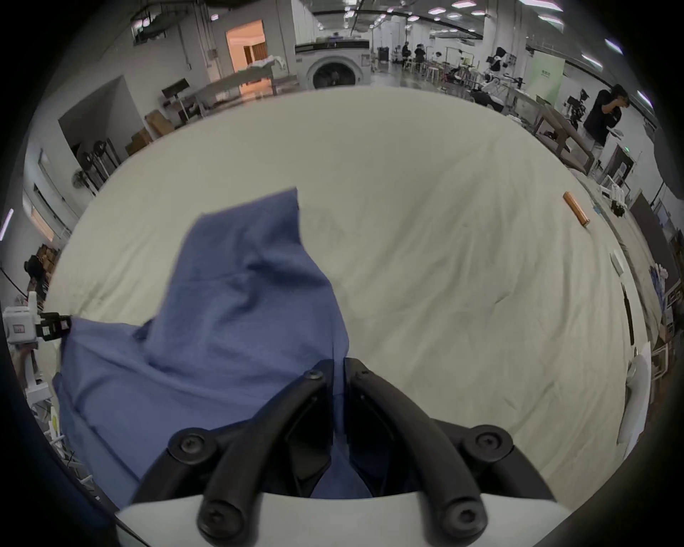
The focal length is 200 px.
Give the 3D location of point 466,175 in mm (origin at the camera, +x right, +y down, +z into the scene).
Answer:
(158, -125, 205)

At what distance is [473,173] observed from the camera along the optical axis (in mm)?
208

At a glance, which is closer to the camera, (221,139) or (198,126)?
(221,139)

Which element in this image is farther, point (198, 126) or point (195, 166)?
point (198, 126)

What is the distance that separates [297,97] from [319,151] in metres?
0.437

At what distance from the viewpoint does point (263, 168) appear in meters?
0.230

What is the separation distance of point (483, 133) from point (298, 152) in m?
0.391

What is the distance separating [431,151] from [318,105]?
0.317 m

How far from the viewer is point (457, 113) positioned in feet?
1.158

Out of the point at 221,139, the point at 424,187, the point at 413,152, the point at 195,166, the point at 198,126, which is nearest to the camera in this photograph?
the point at 424,187

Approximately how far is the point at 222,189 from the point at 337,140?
17.6 cm

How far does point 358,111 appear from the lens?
326 millimetres

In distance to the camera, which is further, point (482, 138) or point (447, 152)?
point (482, 138)

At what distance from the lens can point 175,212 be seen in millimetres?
211

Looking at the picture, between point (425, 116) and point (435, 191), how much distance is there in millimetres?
280

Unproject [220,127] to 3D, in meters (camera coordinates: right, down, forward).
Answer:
(-0.328, -0.395, 0.386)

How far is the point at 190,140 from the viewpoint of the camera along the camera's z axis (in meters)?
0.385

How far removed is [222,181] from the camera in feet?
0.750

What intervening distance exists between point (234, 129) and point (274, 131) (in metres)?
0.153

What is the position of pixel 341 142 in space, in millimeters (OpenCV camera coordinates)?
(-1, -188, 250)

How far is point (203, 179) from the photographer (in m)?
0.241

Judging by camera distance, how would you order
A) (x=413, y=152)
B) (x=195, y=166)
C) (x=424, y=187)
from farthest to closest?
(x=195, y=166) > (x=413, y=152) > (x=424, y=187)

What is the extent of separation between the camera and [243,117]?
39.9 centimetres
